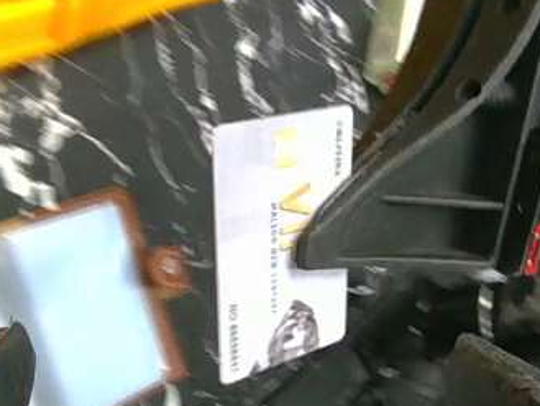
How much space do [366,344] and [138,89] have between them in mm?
251

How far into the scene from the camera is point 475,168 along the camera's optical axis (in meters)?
0.255

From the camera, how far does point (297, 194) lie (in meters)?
0.228

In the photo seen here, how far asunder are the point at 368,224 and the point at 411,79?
2.37 inches

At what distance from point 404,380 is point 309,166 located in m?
0.358

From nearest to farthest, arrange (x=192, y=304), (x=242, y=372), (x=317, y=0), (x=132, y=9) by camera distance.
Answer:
(x=242, y=372)
(x=132, y=9)
(x=192, y=304)
(x=317, y=0)

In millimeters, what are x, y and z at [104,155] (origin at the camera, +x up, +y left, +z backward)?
(24, 87, -370)

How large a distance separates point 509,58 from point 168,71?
224mm

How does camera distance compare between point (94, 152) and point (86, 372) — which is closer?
point (86, 372)

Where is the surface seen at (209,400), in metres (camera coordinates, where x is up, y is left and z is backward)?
(-0.113, 0.035, -0.399)

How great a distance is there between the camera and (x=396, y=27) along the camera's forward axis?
1.885 ft

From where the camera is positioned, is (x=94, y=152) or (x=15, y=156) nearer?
(x=15, y=156)

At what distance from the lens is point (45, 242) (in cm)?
32.8

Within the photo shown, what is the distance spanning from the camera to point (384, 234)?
0.243 meters

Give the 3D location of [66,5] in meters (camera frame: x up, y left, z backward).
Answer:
(0.085, 0.088, -0.311)

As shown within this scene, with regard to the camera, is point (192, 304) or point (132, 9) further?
point (192, 304)

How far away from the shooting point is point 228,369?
0.229m

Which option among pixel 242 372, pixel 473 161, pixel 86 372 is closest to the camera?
pixel 242 372

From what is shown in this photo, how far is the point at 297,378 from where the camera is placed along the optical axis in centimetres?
46.2

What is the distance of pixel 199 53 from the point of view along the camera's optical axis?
43.6 cm

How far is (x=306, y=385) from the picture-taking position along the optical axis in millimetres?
467

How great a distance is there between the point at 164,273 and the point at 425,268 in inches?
6.03
